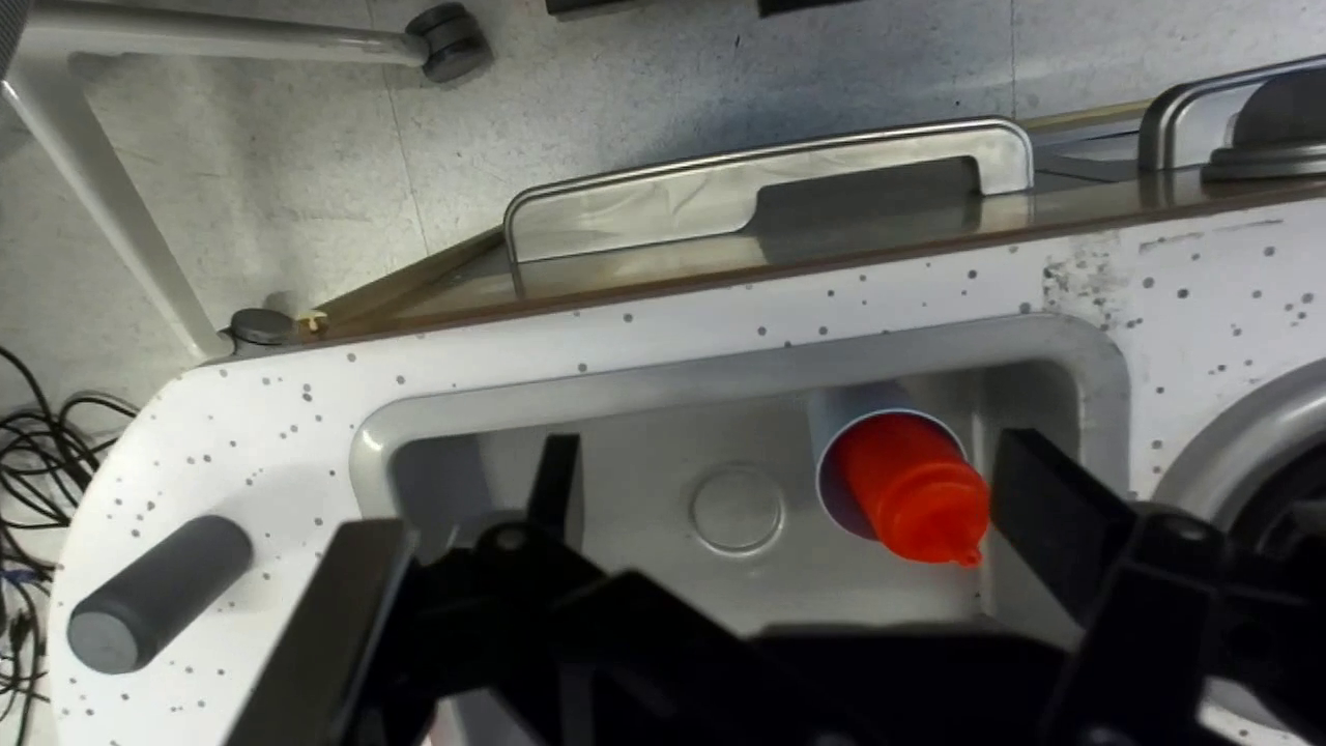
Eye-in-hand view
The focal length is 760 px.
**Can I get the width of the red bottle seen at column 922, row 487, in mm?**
Around 34 millimetres, I'd say.

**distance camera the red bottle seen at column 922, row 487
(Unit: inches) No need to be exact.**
About 9 inches.

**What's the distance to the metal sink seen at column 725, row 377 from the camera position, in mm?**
Somewhere near 239 millimetres.

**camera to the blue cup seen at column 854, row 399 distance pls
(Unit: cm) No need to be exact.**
The camera is 25 centimetres from the blue cup seen at column 854, row 399.

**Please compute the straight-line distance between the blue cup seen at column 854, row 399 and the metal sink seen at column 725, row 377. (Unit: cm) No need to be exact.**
I get 5 centimetres.

